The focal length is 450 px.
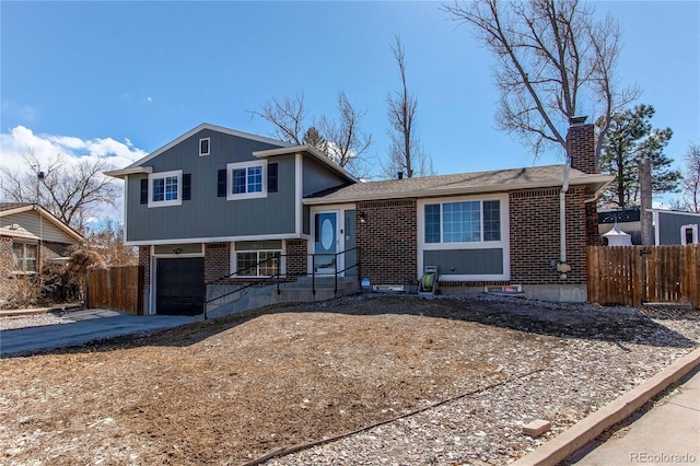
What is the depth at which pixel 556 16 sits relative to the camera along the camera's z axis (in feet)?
72.7

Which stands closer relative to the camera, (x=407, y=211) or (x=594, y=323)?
(x=594, y=323)

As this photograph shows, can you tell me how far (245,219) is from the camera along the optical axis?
1391 cm

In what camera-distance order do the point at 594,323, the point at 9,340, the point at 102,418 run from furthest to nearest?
the point at 9,340, the point at 594,323, the point at 102,418

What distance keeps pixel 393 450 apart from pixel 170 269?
1433 cm

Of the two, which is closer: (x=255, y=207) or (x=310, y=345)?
(x=310, y=345)

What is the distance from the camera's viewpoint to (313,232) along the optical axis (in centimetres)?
1376

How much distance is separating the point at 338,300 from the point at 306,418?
24.0 feet

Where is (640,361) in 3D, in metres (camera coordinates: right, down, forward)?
(3.72, 1.65, 5.71)

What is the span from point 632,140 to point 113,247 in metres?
29.2

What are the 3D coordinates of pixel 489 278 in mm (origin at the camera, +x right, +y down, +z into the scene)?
(3591, 1169, 11469)

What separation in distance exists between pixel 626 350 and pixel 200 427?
573 cm

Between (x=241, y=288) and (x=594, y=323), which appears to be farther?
(x=241, y=288)

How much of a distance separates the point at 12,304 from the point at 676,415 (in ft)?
65.1

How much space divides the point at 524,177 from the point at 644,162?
768cm

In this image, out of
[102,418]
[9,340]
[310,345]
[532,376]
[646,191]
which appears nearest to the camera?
[102,418]

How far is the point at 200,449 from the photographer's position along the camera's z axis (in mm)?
3270

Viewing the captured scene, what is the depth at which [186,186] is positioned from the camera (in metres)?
14.9

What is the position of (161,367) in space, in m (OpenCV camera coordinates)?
(-2.40, 1.70, 5.66)

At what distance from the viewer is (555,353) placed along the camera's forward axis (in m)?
6.01

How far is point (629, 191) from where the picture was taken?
27.2 meters

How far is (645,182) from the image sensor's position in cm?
1650

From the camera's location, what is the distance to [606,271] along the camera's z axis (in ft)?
34.3
